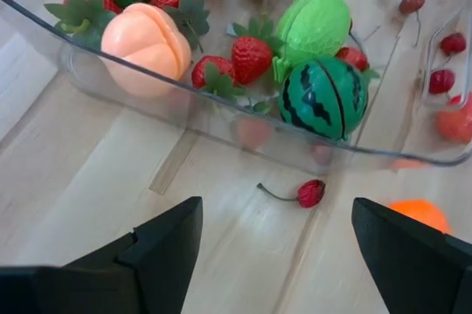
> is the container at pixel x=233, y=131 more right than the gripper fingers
nope
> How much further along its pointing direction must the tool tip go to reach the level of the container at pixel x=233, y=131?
117 mm
